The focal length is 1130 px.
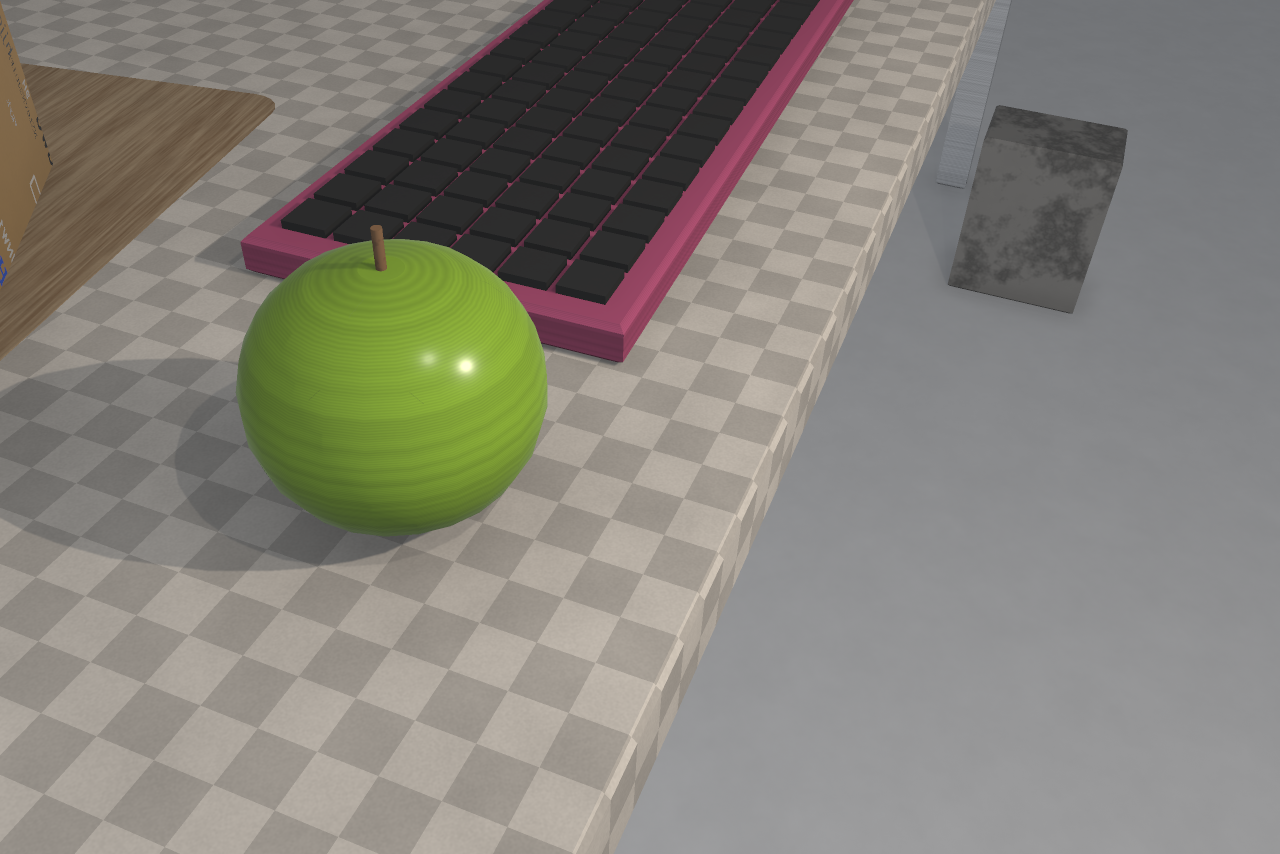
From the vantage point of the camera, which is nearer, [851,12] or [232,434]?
[232,434]

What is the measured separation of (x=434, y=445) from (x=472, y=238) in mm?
131

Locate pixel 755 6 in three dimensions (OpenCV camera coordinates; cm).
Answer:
(5.3, -19.5, 52.3)

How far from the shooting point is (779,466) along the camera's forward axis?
33.0 centimetres

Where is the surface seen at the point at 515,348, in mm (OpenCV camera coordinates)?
(-28, -18, 253)

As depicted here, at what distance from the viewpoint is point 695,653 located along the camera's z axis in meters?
0.278

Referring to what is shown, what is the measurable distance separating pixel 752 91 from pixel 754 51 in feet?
0.131

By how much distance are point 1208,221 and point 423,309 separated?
1.959 metres

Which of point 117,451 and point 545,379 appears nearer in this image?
point 545,379

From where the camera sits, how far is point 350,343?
237mm

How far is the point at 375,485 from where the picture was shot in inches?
9.54

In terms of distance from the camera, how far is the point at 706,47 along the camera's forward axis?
483 millimetres

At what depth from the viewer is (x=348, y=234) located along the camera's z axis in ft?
1.164

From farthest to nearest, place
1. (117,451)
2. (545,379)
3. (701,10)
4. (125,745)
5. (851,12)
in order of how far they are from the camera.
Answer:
(851,12) → (701,10) → (117,451) → (545,379) → (125,745)

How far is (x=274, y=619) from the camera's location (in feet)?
0.845

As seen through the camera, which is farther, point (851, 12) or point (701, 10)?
point (851, 12)

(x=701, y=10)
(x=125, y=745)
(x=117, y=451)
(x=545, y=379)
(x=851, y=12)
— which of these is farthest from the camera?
(x=851, y=12)

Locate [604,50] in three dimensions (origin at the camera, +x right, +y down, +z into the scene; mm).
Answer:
(-15, -159, 476)

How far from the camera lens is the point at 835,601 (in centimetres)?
121.8

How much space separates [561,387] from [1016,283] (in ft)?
4.824

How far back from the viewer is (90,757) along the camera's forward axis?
0.750ft

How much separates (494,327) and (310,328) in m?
0.039

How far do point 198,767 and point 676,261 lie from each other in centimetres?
20.9
